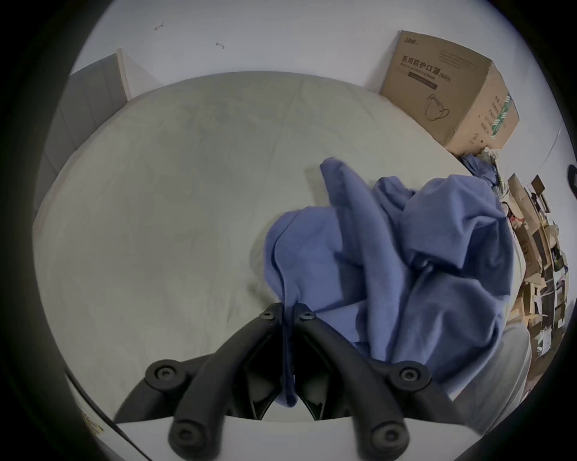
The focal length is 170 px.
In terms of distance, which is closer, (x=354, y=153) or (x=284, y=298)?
(x=284, y=298)

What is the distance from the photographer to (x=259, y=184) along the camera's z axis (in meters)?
0.178

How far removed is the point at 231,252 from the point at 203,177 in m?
0.102

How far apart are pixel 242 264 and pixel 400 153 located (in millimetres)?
350

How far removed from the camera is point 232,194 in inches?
6.57

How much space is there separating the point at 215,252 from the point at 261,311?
0.062m

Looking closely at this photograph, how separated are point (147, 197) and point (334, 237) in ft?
0.700

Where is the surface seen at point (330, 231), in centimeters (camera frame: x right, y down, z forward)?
(3.7, 0.0, 14.8)

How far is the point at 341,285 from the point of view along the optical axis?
134mm

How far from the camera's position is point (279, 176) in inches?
7.39

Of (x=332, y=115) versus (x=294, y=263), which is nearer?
(x=294, y=263)

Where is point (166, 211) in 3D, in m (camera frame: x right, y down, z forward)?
(-0.128, -0.021, 0.148)

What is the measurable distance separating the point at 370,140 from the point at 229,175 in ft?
0.882

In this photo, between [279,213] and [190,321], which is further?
[279,213]

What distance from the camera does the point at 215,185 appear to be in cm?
17.0

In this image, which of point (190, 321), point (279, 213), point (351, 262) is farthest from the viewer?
point (279, 213)

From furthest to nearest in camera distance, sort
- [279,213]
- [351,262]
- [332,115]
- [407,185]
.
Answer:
[332,115] > [407,185] > [279,213] > [351,262]

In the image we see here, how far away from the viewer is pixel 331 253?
0.144 meters

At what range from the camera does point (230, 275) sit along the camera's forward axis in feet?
0.420

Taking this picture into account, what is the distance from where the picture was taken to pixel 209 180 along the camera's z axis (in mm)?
174

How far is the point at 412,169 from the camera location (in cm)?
25.1

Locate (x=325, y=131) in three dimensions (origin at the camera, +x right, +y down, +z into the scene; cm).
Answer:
(6.3, -17.5, 26.1)

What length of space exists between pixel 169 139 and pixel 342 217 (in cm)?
29.5
